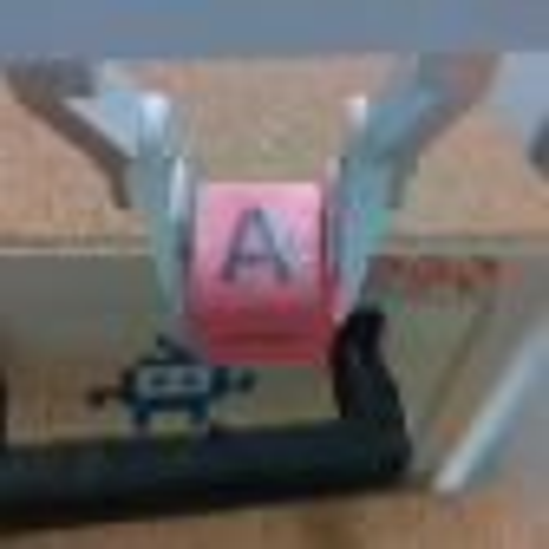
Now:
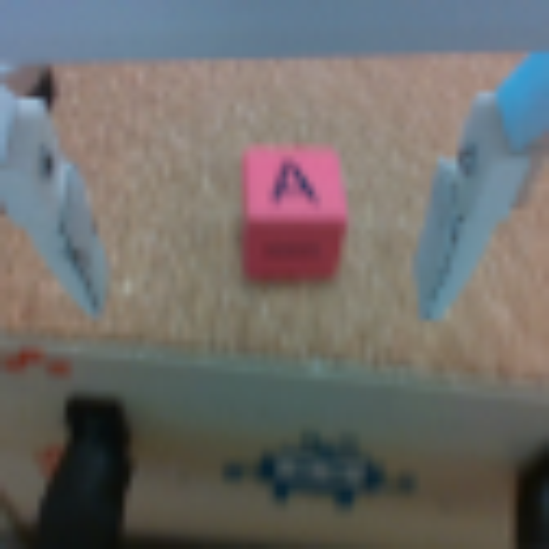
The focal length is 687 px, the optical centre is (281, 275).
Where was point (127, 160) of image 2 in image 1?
out of view
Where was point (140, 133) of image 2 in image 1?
out of view
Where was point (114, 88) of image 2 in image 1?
out of view
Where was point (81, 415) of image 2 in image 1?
out of view
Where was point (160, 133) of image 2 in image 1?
out of view
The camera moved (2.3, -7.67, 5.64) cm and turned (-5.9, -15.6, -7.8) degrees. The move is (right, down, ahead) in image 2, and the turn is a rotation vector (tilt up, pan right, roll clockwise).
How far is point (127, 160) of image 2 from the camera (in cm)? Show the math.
In image 1: out of view, so can't triangulate
Estimated depth ≈ 29.6 cm
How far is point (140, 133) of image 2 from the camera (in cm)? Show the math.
In image 1: out of view, so can't triangulate
Estimated depth ≈ 30.6 cm
